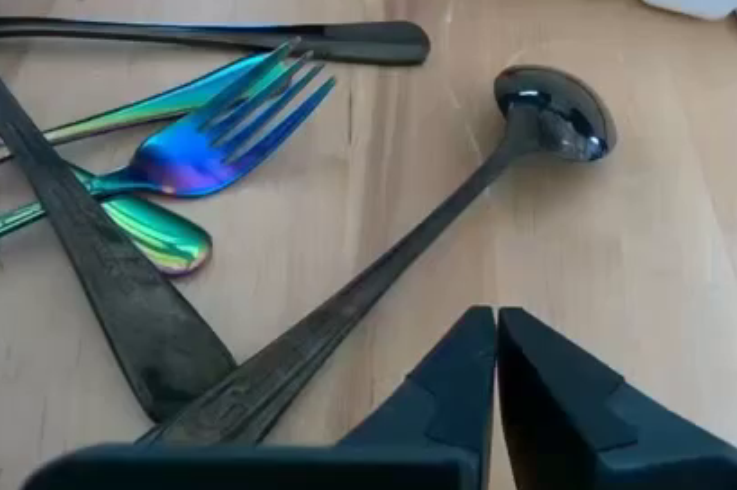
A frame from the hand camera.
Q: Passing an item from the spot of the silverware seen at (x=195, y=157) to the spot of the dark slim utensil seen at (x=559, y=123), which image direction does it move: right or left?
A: right
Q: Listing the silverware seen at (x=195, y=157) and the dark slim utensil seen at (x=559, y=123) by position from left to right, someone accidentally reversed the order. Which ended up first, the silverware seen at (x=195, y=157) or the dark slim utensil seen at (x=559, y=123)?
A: the dark slim utensil
